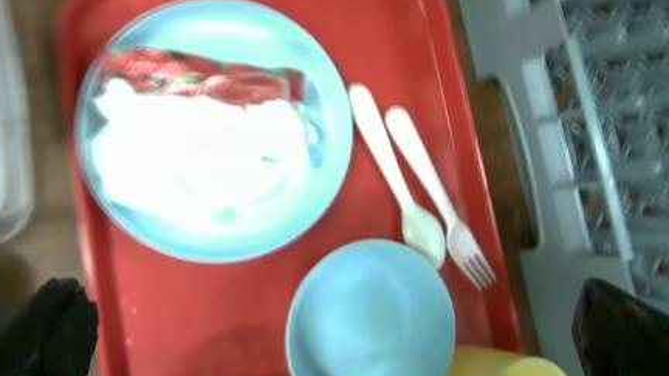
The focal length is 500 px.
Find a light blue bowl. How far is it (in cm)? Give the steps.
Location: (370, 324)
Opposite edges: (288, 321), (454, 321)
Size in the image = 454 − 288 = 166 px
Real size ≈ 11.6 cm
Distance from the camera = focal length × real size ÷ size in the image = 500 × 11.6 ÷ 166 = 34.9 cm
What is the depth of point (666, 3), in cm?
50.9
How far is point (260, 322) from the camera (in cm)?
35.1
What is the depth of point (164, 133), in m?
0.33
